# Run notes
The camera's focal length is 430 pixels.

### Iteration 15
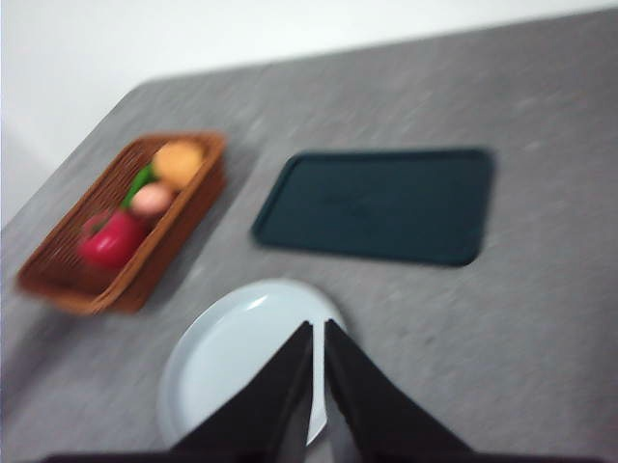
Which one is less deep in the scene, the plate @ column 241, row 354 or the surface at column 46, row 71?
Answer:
The plate @ column 241, row 354.

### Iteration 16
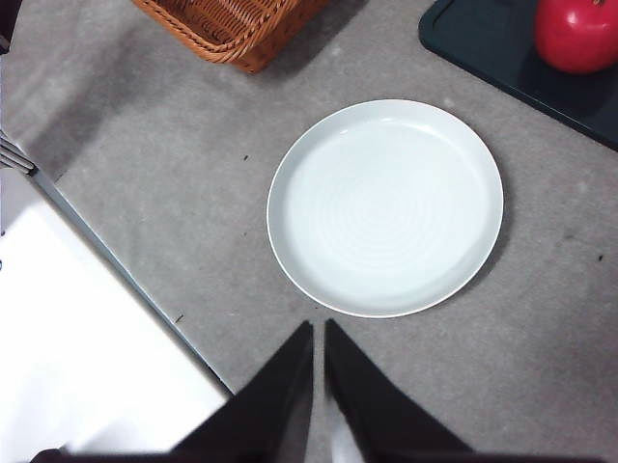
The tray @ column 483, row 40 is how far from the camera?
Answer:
Roughly 15.2 in.

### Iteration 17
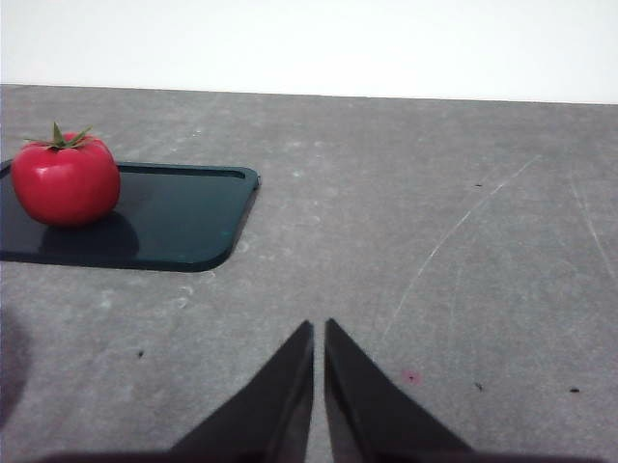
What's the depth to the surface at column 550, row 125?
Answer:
Roughly 23.2 in.
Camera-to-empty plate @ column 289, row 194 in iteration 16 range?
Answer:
Roughly 15.0 in.
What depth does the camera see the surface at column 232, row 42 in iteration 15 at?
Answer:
Roughly 33.2 in.
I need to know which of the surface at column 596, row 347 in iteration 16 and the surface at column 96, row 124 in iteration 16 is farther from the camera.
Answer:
The surface at column 96, row 124 in iteration 16.
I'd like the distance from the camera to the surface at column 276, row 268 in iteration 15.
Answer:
Roughly 19.3 in.
